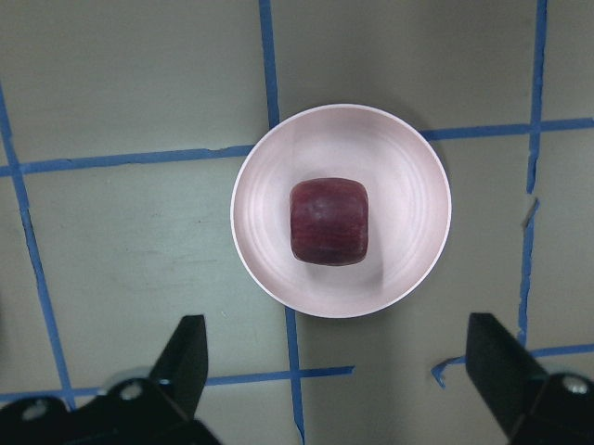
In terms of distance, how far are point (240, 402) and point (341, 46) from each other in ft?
1.209

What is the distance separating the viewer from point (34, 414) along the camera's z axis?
90mm

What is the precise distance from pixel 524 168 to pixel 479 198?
0.163ft

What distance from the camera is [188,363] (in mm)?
123

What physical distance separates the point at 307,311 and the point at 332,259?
8.4 centimetres

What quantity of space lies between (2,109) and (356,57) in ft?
1.023

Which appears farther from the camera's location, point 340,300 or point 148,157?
point 340,300

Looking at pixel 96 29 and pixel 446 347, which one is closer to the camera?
pixel 96 29

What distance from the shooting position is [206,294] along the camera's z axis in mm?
428

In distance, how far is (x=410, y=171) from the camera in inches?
15.47

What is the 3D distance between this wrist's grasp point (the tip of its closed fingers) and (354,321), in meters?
0.291

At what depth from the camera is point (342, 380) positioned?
45.8 cm

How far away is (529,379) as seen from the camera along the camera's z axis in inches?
4.21

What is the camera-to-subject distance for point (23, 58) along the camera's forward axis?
367mm

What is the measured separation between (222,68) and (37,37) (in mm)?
156

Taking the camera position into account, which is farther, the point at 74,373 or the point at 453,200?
the point at 74,373

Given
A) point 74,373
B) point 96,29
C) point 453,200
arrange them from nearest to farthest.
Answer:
point 96,29
point 453,200
point 74,373

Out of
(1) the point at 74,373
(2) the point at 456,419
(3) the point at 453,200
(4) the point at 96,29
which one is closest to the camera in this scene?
(4) the point at 96,29

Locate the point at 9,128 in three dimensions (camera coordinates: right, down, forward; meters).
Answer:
(-0.260, -0.082, 0.381)

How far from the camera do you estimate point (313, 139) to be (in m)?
0.386

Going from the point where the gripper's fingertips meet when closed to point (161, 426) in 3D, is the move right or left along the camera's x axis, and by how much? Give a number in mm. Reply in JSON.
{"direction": "left", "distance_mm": 39}

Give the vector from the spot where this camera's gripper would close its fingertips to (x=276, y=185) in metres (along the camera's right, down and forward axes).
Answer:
(-0.037, -0.071, 0.238)

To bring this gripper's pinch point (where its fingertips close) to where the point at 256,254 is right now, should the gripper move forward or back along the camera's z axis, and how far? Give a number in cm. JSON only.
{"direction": "forward", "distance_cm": 24.6}

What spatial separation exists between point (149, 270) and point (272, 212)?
5.22 inches

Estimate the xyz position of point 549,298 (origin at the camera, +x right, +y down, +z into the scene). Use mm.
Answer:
(250, 80, 441)

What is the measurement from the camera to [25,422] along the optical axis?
0.088 meters

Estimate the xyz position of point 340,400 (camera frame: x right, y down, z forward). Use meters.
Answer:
(0.038, 0.193, 0.464)
